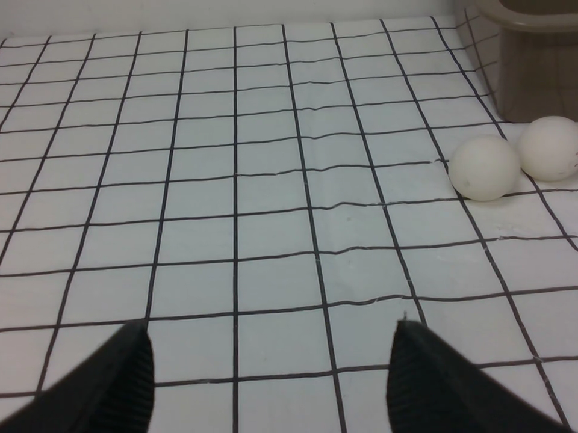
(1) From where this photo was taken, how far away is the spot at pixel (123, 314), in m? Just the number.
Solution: 0.273
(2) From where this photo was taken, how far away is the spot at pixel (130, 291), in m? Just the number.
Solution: 0.284
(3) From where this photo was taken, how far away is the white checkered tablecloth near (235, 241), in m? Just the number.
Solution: 0.313
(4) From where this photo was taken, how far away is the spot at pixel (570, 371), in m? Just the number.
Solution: 0.253
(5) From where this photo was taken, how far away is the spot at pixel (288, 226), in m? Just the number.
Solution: 0.321
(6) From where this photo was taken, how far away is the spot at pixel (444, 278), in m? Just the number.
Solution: 0.292
